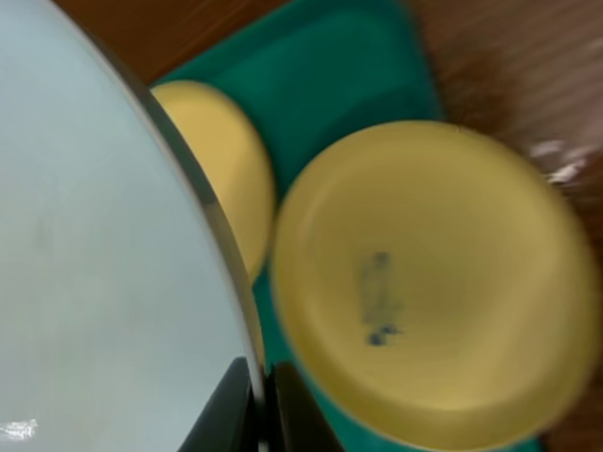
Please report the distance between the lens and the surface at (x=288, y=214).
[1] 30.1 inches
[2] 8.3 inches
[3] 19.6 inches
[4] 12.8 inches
[4] 12.8 inches
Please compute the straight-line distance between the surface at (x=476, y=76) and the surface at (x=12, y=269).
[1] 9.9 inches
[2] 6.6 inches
[1] 9.9 inches
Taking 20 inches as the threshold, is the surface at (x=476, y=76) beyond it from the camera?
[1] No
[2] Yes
[1] No
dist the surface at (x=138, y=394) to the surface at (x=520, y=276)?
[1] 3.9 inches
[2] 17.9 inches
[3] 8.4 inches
[3] 8.4 inches
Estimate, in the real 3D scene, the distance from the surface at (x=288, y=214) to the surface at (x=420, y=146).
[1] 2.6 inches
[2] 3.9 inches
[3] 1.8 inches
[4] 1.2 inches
[2] 3.9 inches
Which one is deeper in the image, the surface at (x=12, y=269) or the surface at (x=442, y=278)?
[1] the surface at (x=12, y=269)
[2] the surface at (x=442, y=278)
[2] the surface at (x=442, y=278)
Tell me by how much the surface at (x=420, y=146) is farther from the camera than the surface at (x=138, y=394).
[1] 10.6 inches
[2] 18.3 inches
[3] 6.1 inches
[3] 6.1 inches
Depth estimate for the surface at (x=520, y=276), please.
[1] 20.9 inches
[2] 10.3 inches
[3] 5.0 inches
[2] 10.3 inches
